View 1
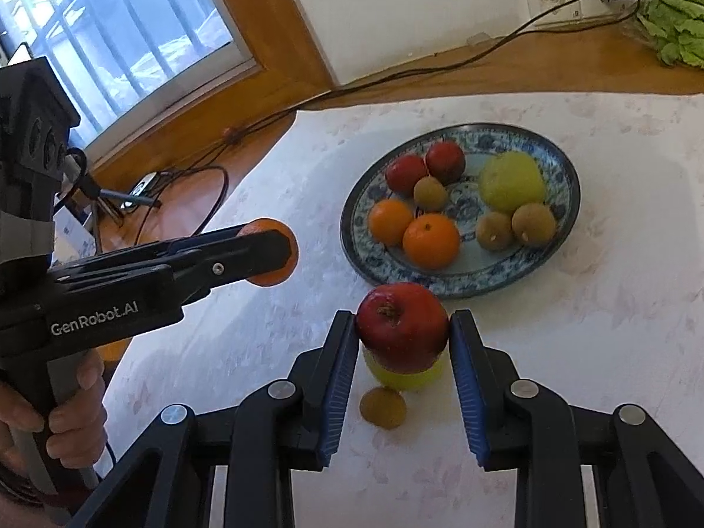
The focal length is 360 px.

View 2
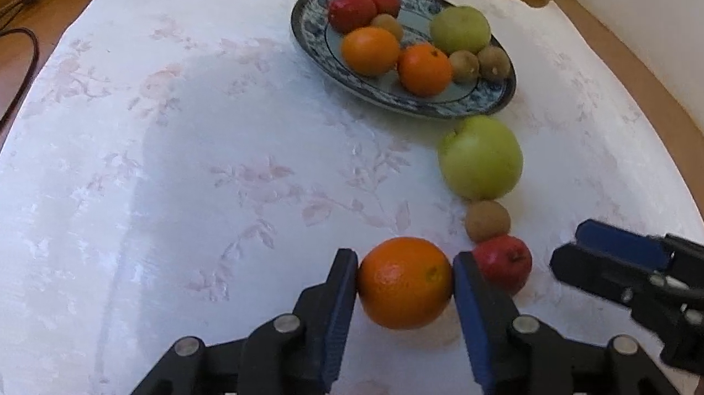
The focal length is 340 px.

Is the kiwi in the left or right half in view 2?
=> right
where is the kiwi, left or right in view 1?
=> right
